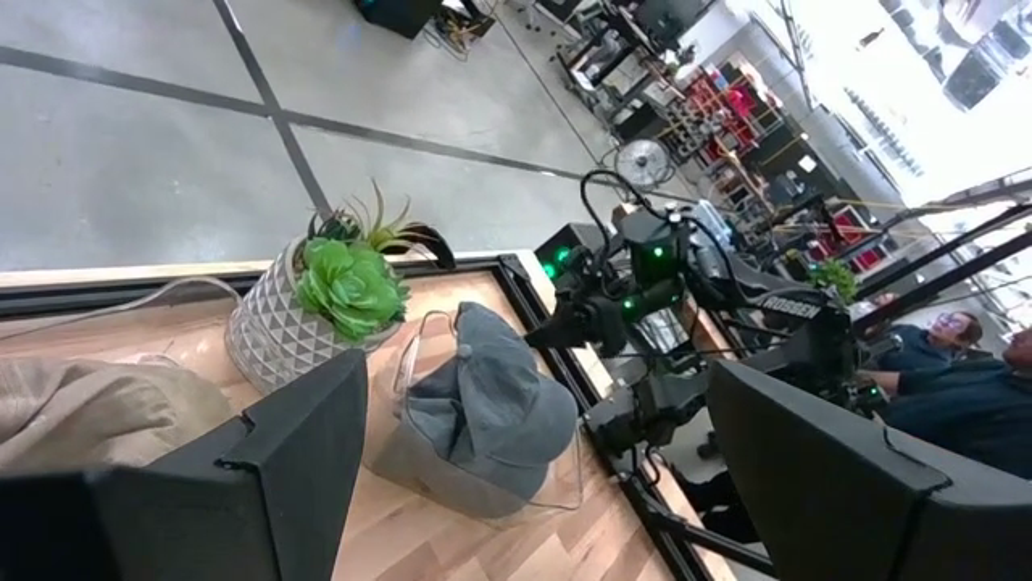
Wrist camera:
Which would need the larger protective sleeve, the hat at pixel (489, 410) or the plant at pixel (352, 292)?
=> The hat.
Claim one: the hat is bigger than the plant. Claim two: the plant is bigger than the hat. Which claim is true, claim two or claim one?
=> Claim one.
Would the plant be left of centre in a horizontally flipped copy of this image?
=> No.
